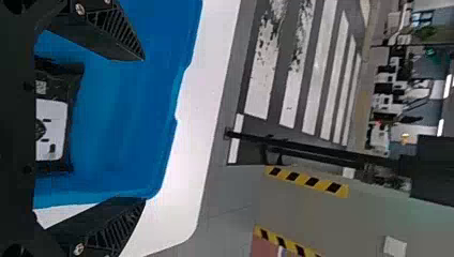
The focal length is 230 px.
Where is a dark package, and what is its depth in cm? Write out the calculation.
Pixel: (59, 77)
Opposite edges: (59, 64), (59, 171)
Size in the image = 171 - 64 = 107 px
Actual size ≈ 12.7 cm
Distance from the camera = focal length · actual size / size in the image = 230 · 12.7 / 107 = 27.3 cm
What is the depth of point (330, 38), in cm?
344.4
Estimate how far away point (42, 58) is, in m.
0.252
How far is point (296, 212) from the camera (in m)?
2.086
